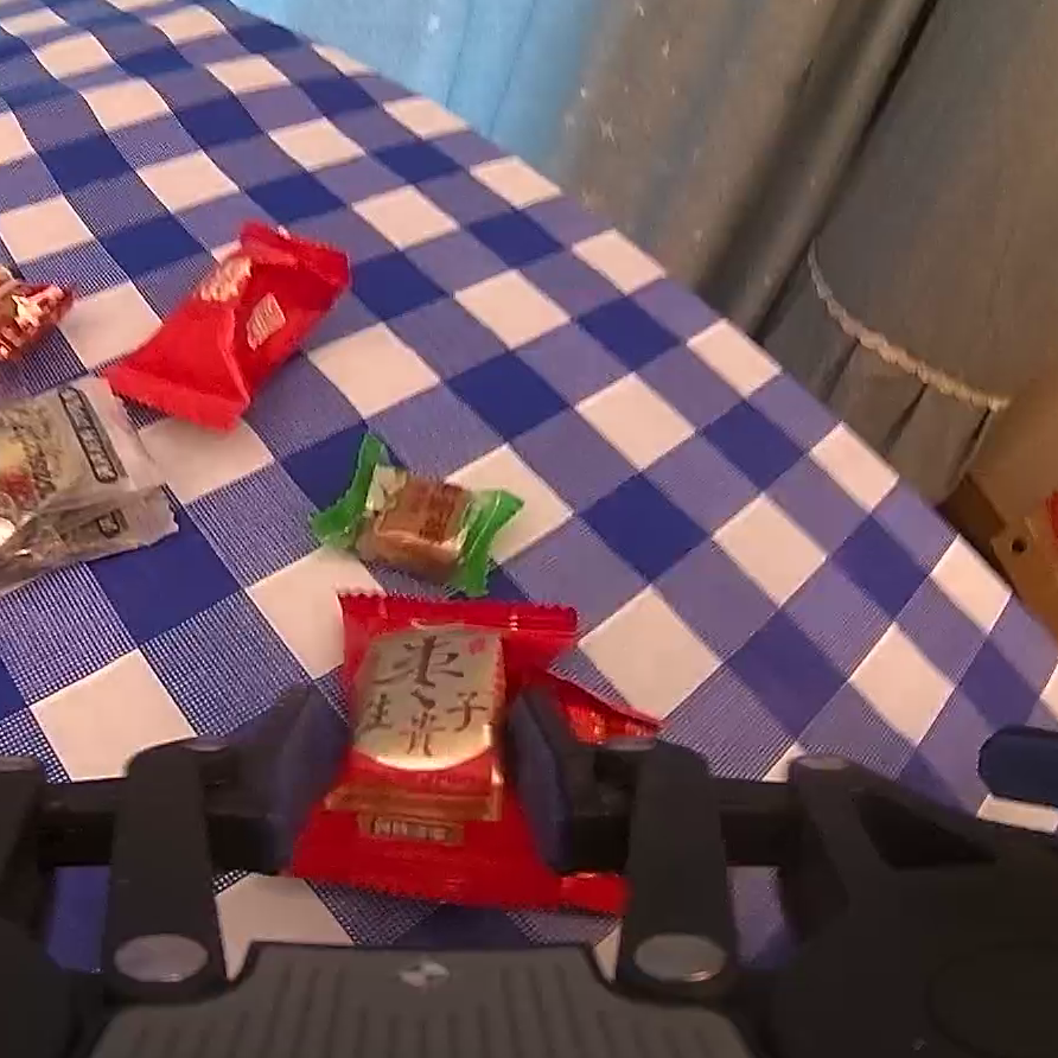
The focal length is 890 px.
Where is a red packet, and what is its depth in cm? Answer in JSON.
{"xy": [263, 298], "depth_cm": 22.7}
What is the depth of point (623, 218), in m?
1.159
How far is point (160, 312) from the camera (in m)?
0.251
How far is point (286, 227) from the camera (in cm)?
28.6
